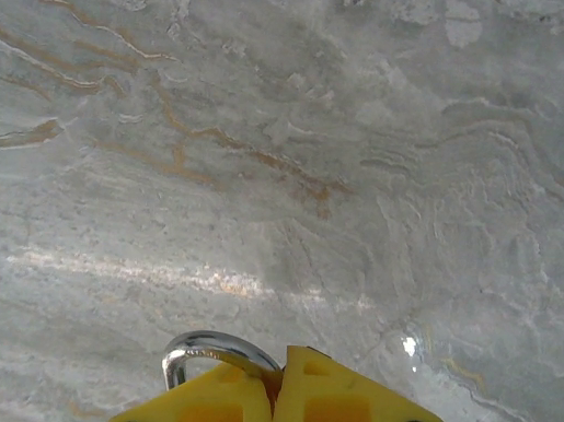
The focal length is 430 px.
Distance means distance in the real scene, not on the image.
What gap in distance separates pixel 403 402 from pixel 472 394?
0.127 meters

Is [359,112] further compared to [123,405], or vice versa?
[123,405]

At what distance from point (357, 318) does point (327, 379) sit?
0.090 m

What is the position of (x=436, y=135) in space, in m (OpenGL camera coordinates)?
(0.052, 0.026, -0.146)

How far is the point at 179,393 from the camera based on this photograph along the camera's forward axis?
2.85 inches

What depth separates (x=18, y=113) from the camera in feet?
0.469

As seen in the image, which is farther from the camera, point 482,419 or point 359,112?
point 482,419

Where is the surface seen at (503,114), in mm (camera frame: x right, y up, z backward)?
(74, 32, -144)

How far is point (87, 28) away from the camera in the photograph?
13.6cm

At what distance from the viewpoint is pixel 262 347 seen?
0.549ft

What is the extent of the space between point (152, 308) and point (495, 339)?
0.133 m

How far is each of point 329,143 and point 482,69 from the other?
0.179 ft

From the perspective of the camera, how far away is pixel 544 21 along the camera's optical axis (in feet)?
0.449

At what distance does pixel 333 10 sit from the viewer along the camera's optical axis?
135 millimetres

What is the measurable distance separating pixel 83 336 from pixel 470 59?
0.568ft

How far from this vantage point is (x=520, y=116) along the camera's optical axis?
0.474 ft

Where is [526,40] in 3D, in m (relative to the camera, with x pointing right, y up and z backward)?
(0.078, 0.054, -0.138)

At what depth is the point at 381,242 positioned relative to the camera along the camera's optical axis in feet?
0.513

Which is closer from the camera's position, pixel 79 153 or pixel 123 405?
pixel 79 153

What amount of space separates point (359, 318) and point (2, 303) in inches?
5.48

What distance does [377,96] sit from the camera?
0.468ft
